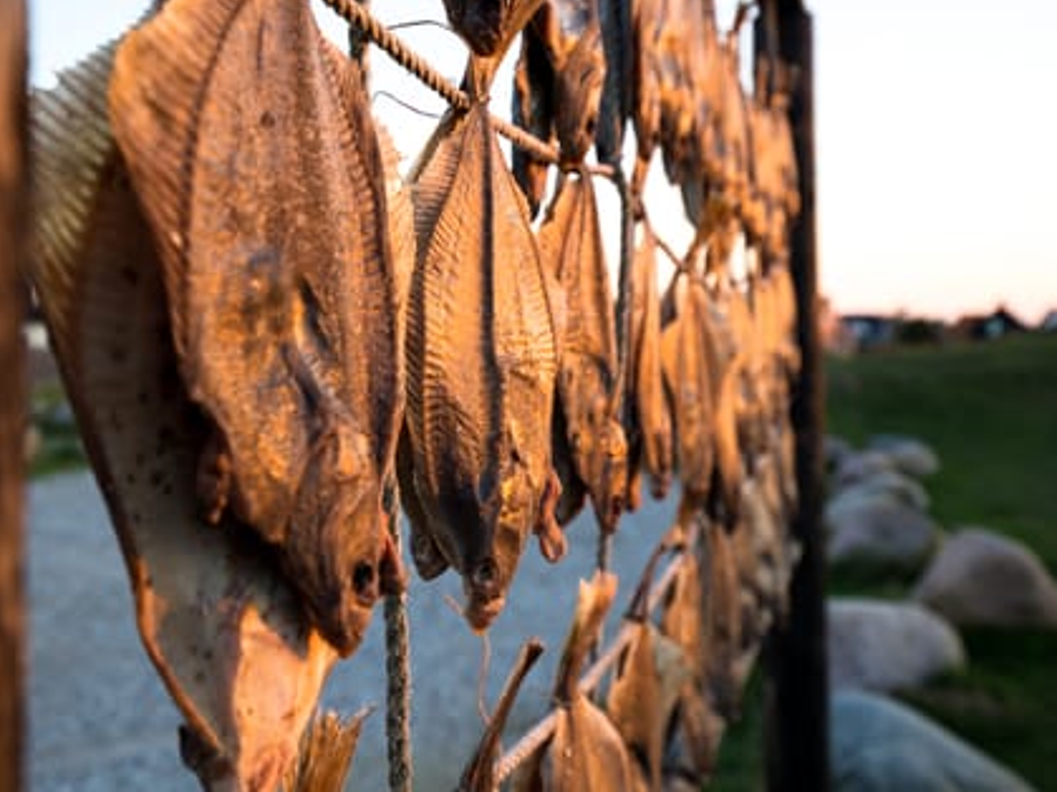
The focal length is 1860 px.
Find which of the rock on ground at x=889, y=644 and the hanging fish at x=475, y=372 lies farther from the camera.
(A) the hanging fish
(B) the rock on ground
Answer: B
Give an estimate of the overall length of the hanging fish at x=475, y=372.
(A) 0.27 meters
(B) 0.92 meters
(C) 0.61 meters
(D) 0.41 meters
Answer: A
